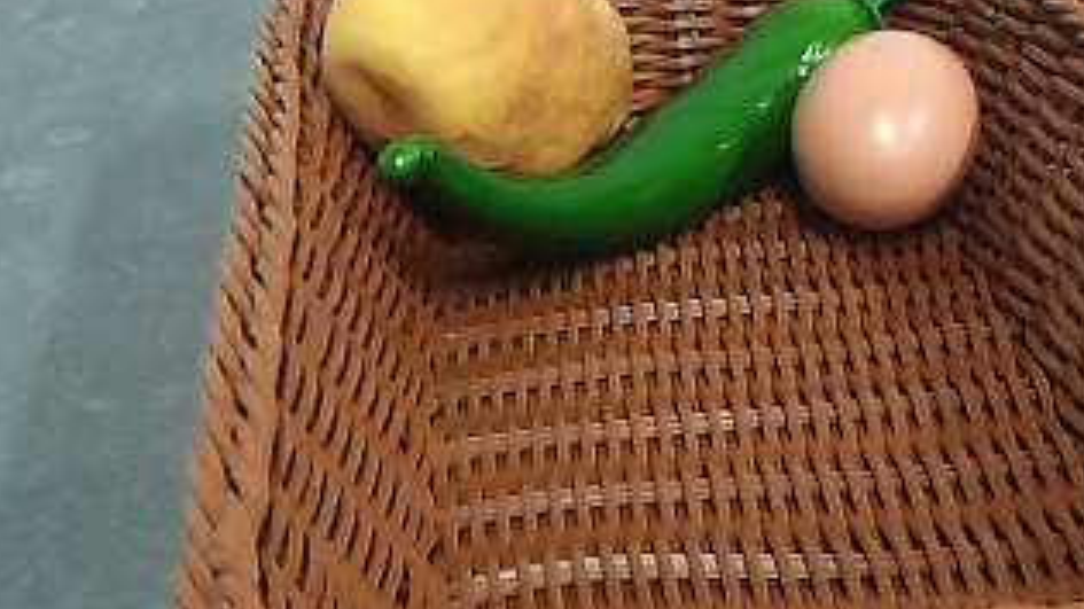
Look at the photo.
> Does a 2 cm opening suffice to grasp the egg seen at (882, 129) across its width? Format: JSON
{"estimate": false}
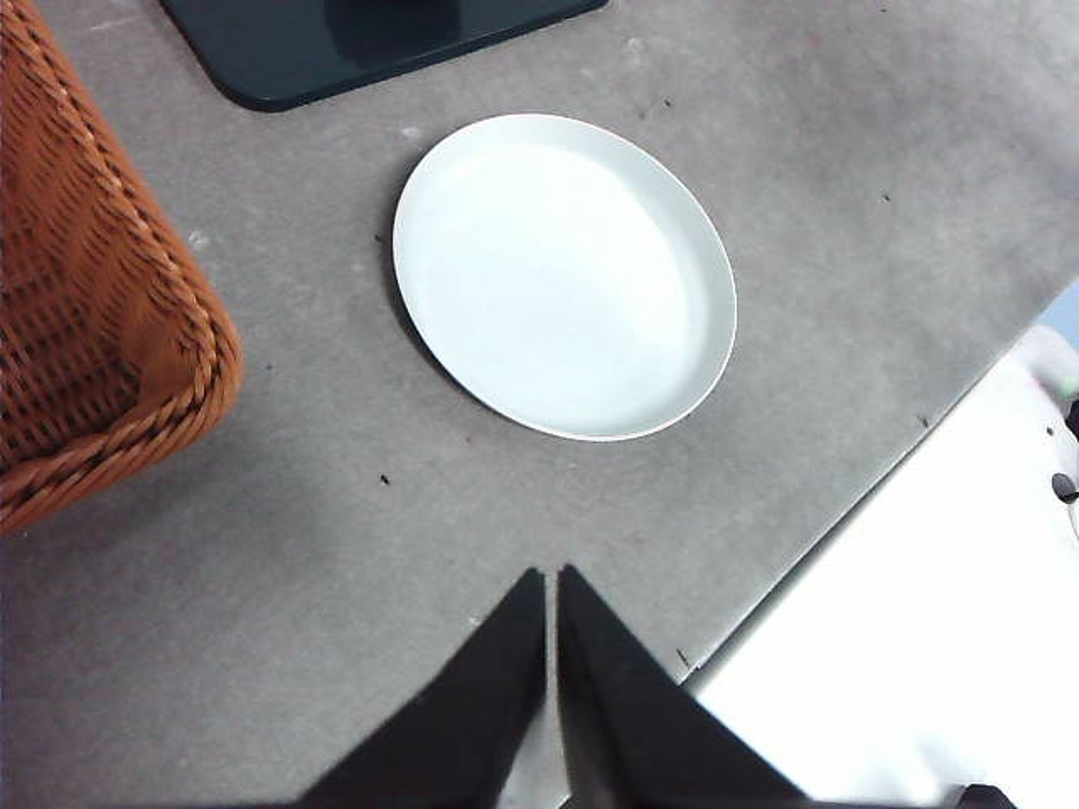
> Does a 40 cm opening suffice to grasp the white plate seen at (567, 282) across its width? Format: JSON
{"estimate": true}
